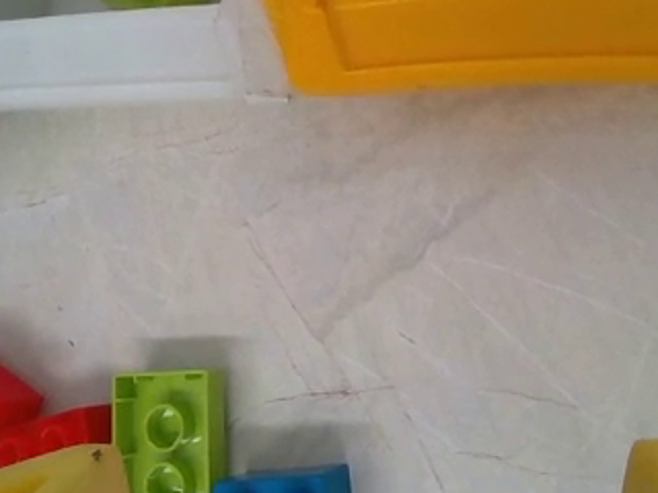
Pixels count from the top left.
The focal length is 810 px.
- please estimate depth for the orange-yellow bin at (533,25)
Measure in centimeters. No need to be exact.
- 18 centimeters
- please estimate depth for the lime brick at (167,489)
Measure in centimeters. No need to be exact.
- 24 centimeters
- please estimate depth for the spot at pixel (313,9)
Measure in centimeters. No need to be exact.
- 19 centimeters
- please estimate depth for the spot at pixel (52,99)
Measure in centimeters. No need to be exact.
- 24 centimeters
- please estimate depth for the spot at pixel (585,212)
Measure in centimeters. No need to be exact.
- 21 centimeters
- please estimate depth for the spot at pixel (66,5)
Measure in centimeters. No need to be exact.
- 27 centimeters
